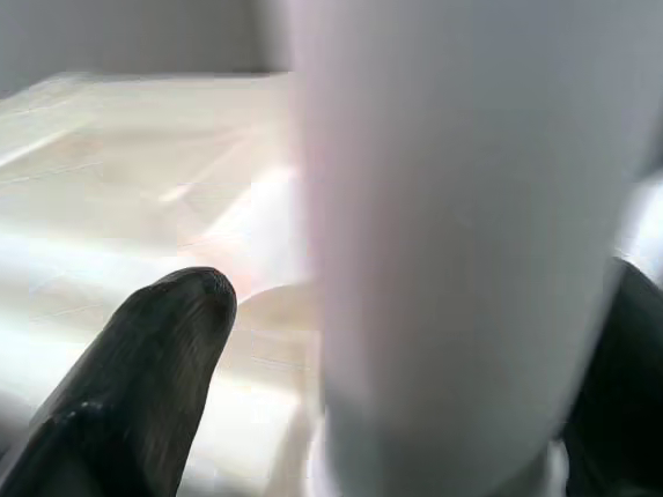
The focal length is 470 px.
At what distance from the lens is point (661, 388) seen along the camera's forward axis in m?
0.059

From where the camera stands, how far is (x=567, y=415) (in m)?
0.067

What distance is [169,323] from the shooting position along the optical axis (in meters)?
0.069

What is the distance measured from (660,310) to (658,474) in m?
0.021

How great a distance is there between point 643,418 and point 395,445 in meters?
0.032

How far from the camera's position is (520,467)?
0.068 meters

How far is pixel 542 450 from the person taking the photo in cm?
6.8

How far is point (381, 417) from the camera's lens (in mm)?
66

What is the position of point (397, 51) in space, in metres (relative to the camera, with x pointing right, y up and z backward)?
(0.006, 0.019, -0.044)

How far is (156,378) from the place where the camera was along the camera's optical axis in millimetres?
65

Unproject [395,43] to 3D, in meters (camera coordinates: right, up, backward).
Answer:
(0.006, 0.019, -0.043)

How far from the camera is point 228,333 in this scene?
9.1 cm

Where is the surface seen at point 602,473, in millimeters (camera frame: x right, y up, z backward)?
(37, -31, -65)

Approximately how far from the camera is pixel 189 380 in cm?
7.1
